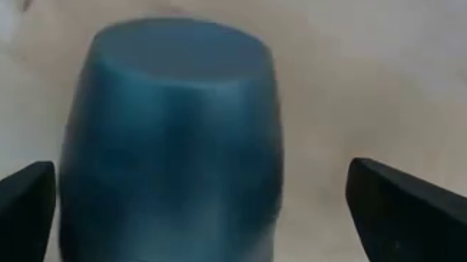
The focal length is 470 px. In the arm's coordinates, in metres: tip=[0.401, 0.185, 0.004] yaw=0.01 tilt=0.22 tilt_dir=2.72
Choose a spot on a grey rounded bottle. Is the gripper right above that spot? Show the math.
Grey rounded bottle: at (171, 181)
Where the gripper would land: (213, 186)
Error right in the image ≈ -0.004 m
Error up in the image ≈ 0.014 m
Image right, in the arm's axes = (cos(yaw), sin(yaw)) = (cos(0.01), sin(0.01)) = (1.000, 0.010)
Image up, in the arm's axes = (-sin(yaw), cos(yaw)) = (-0.010, 1.000)
Move = error right × image right + error up × image up = -0.004 × (1.000, 0.010) + 0.014 × (-0.010, 1.000) = (-0.004, 0.014) m
Target = tip + move = (0.401, 0.185) + (-0.004, 0.014) = (0.397, 0.199) m
Distance to move = √((-0.004)² + 0.014²) = 0.015 m
Lined up (within 0.02 m)? 0.015 < 0.02, so yes
